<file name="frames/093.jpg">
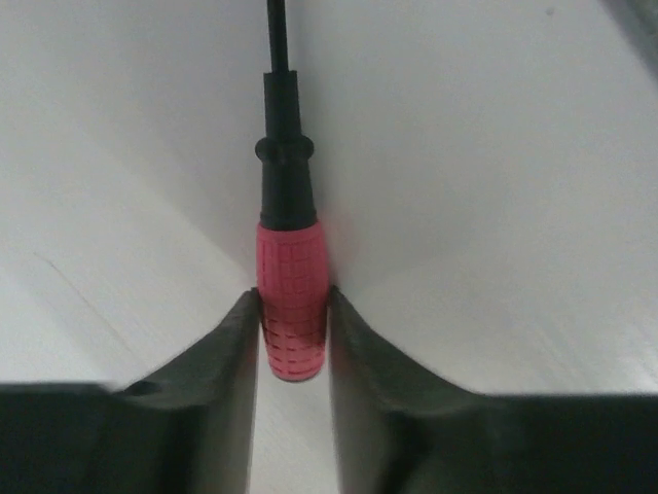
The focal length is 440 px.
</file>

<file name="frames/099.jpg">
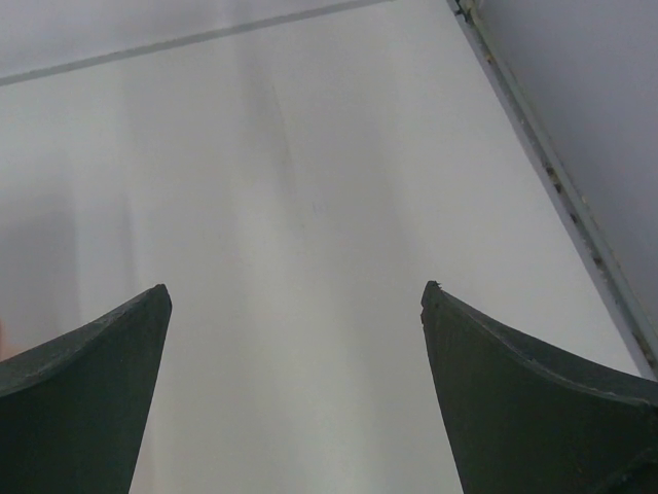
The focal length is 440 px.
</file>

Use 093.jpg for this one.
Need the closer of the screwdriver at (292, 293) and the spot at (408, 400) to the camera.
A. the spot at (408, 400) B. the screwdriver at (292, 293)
A.
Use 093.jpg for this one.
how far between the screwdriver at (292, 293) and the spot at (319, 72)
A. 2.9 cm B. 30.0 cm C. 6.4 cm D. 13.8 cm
C.
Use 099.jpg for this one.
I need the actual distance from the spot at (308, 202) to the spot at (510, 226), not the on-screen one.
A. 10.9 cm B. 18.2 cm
B.
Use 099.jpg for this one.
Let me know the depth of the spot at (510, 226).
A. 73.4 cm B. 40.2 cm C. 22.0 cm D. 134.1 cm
B.
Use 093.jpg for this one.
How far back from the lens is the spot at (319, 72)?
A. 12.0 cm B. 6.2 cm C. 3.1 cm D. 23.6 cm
A.
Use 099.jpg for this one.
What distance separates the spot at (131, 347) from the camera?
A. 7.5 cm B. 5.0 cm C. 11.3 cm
C.
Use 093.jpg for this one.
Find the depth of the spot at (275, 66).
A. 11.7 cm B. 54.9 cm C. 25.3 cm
A.
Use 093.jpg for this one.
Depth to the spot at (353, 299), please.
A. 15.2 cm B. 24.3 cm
A.
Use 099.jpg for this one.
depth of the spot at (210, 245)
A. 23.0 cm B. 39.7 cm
B.
